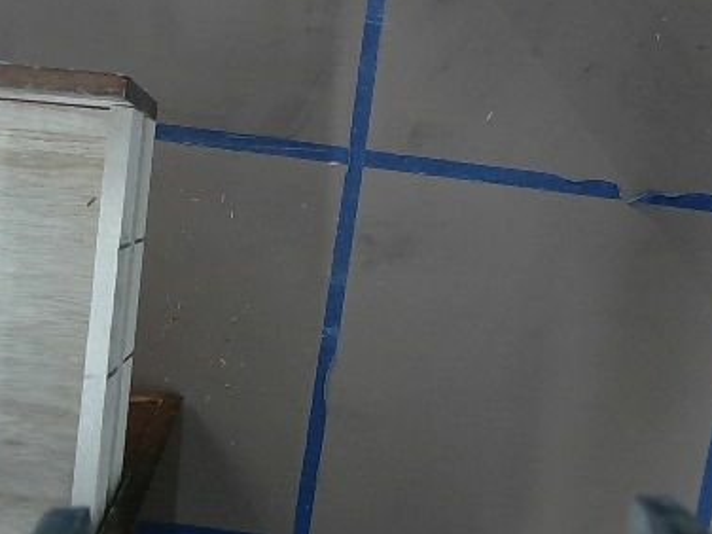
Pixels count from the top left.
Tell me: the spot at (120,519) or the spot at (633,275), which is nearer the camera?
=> spot at (120,519)
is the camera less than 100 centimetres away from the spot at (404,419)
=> yes
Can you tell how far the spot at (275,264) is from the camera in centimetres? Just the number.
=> 51.1
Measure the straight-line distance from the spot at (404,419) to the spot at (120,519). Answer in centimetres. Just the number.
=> 21.0
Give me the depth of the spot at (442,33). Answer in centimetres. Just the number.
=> 49.3
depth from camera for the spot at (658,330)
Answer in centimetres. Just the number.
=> 53.3
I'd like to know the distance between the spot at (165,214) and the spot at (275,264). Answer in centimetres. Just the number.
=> 7.0
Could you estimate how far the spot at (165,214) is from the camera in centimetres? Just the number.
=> 50.1
